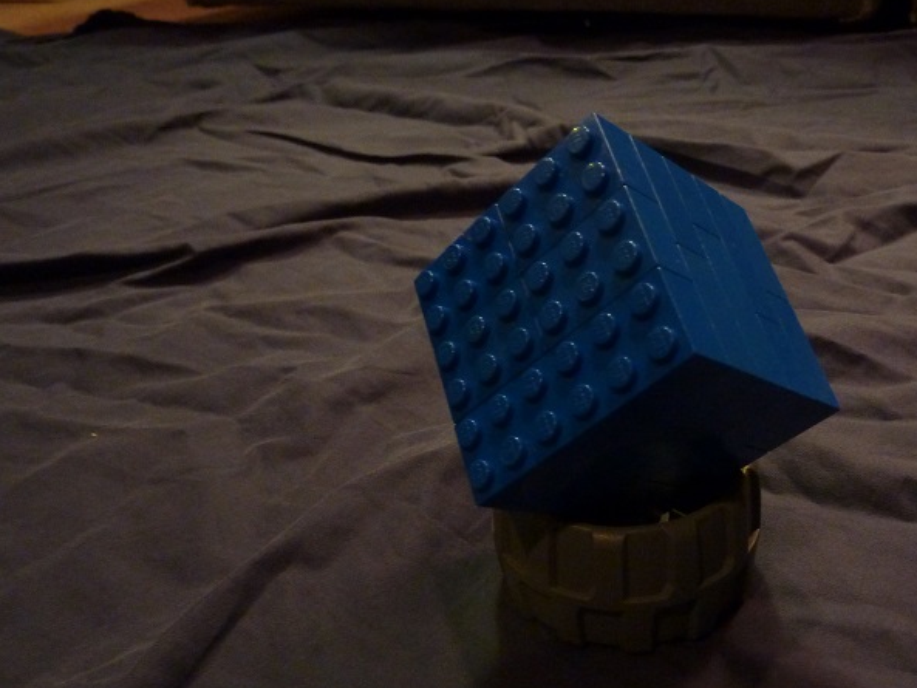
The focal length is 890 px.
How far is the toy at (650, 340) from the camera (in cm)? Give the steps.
Edge pixels: (578, 125), (743, 468)
Actual span ≈ 7.1 cm
Span in the image = √((743 − 578)² + (468 − 125)²) = 381 px
Distance from the camera = focal length × actual span / span in the image = 890 × 7.1 / 381 = 16.6 cm
